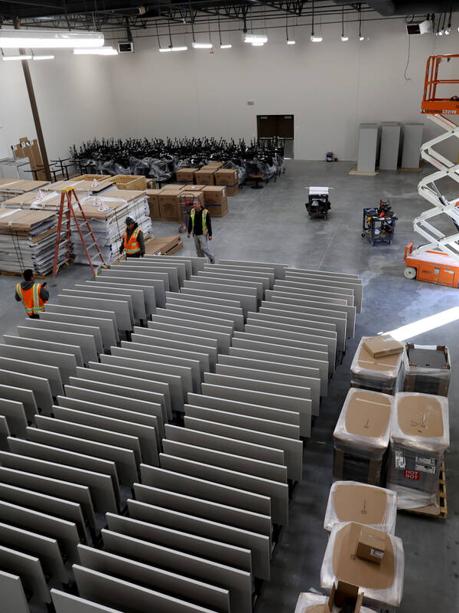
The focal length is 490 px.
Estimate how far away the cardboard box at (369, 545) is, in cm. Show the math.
Edges: (377, 529), (367, 561)
Actual size ≈ 25.7 cm
Apparent size = √((377 − 367)² + (561 − 529)²) = 34 px
Depth = focal length × actual size ÷ apparent size = 490 × 25.7 ÷ 34 = 370.4 cm
